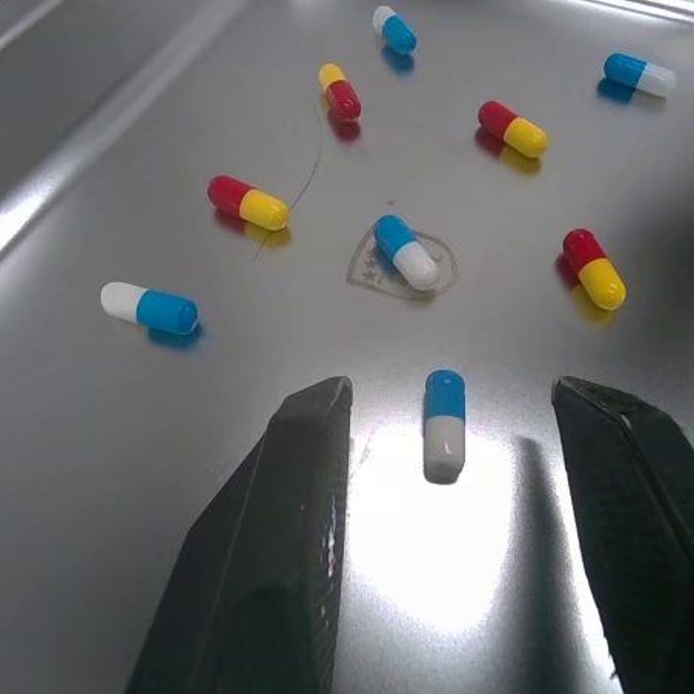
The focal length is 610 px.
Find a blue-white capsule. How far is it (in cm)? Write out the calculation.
Location: (625, 69)
Edges: (605, 62), (672, 87)
Size in pixels = sqrt((672 - 605)**2 + (87 - 62)**2) = 72 px
True size ~ 2.0 cm
Depth = focal length * true size / size in pixels = 610 * 2.0 / 72 = 16.9 cm
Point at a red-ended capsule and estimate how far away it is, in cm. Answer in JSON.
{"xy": [340, 92], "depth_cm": 15.5}
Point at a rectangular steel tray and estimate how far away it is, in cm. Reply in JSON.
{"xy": [77, 118], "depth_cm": 14.9}
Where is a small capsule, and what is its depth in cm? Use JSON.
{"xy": [396, 241], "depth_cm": 13.1}
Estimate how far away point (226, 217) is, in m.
0.141
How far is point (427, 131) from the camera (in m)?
0.160
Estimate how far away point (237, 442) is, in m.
0.112
